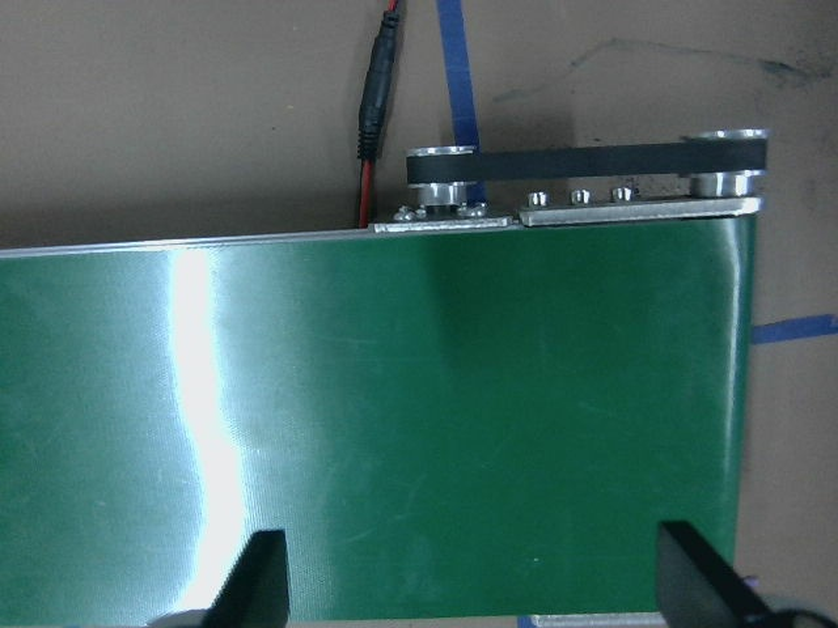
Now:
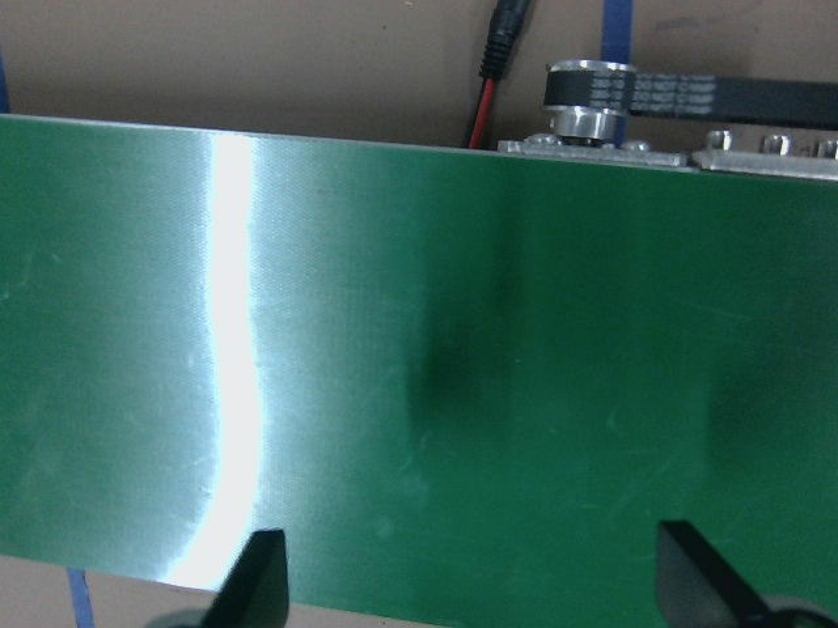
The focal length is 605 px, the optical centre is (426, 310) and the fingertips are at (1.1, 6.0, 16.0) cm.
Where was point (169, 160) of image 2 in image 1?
[130, 276]
